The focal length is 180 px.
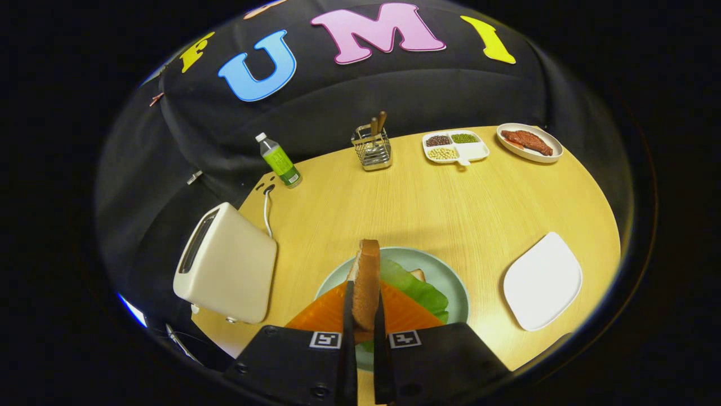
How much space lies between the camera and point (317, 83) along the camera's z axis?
449 mm

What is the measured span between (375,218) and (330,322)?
0.265 metres

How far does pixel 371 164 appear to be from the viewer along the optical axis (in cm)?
44.9

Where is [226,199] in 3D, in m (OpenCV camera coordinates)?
(-0.770, -0.071, 0.816)

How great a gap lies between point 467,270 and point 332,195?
35.1 cm

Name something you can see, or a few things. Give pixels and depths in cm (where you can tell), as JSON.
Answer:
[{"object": "leafy greens", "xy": [417, 287]}, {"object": "wooden table", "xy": [439, 208], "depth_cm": 30.1}]

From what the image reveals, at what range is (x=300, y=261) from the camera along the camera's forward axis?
32.1cm

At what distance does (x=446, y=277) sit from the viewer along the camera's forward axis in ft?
0.645

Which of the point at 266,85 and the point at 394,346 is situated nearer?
the point at 394,346

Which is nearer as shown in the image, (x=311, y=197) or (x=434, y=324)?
(x=434, y=324)

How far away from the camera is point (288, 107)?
52.2 centimetres

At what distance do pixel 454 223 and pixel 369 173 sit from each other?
27.0 centimetres

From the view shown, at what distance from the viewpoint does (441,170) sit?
37.5 centimetres

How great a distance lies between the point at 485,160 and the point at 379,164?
0.852ft

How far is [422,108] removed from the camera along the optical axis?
0.497 meters

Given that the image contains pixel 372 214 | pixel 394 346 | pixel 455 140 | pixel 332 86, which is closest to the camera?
pixel 394 346

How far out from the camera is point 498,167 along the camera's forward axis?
0.314m

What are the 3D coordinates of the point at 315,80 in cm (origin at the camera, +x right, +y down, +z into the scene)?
(-16.3, -48.5, 43.8)
